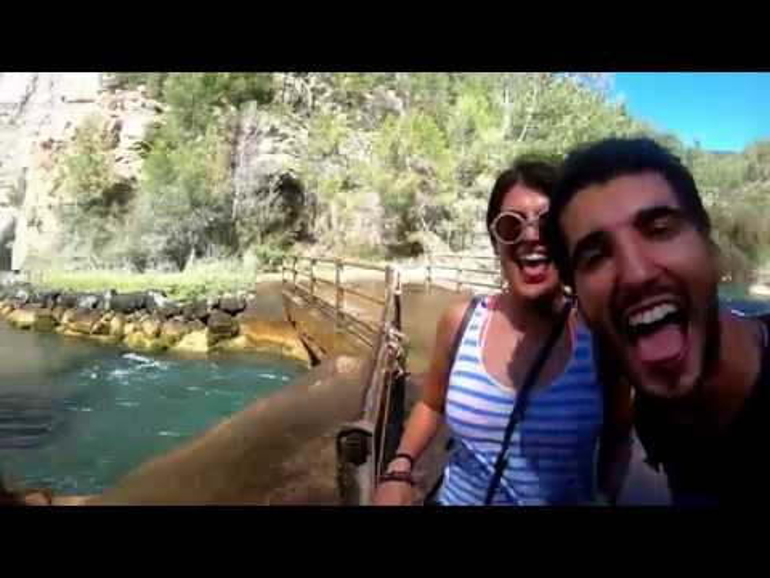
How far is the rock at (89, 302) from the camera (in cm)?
976.6
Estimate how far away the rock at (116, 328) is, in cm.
927.3
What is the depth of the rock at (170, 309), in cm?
911.7
